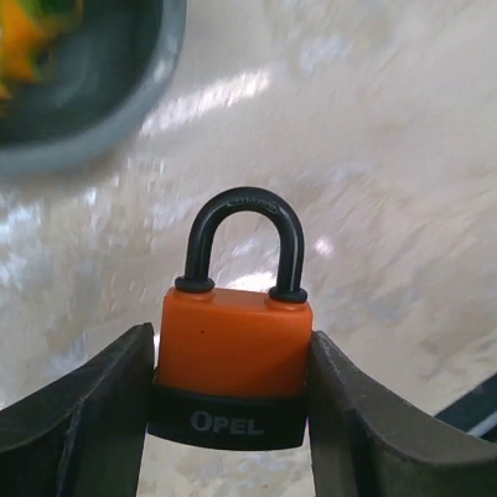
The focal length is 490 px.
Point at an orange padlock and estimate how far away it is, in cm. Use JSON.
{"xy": [229, 381], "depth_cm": 13.0}
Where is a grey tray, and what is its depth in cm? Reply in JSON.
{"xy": [114, 67], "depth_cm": 21.4}
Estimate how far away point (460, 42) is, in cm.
28.3
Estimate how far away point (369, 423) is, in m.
0.079
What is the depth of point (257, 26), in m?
0.243
